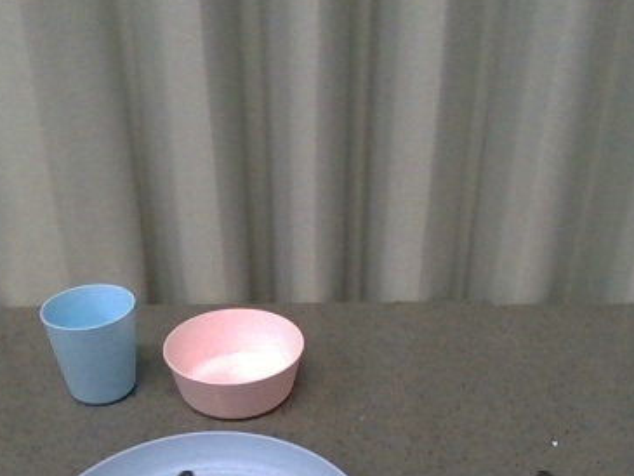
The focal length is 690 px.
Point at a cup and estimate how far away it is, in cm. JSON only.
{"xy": [91, 358], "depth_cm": 56.0}
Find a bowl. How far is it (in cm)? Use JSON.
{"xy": [233, 358], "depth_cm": 64.1}
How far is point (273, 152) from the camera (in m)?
0.70
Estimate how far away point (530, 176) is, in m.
0.69
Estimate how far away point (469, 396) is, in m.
0.59
